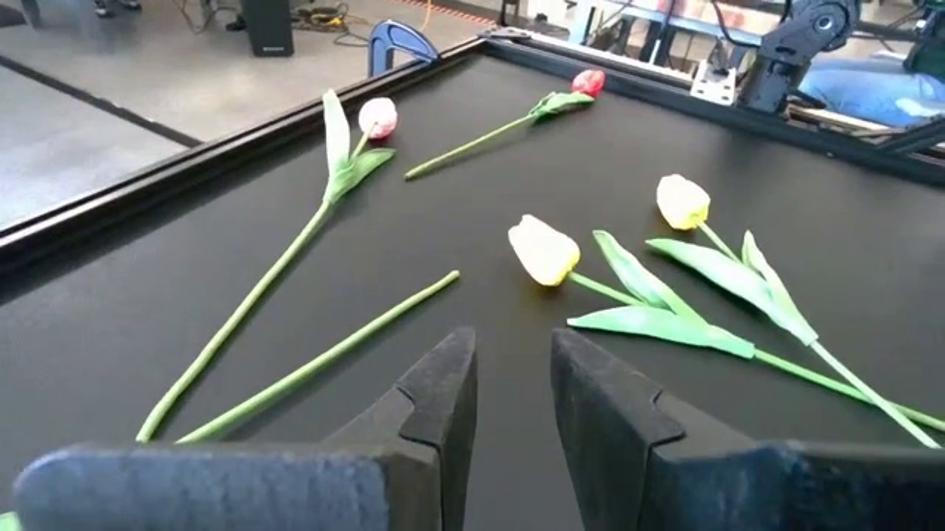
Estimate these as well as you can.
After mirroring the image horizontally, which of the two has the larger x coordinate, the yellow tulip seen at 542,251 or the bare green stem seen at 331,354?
the bare green stem

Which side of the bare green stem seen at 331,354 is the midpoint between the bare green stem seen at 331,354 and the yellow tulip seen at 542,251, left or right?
right

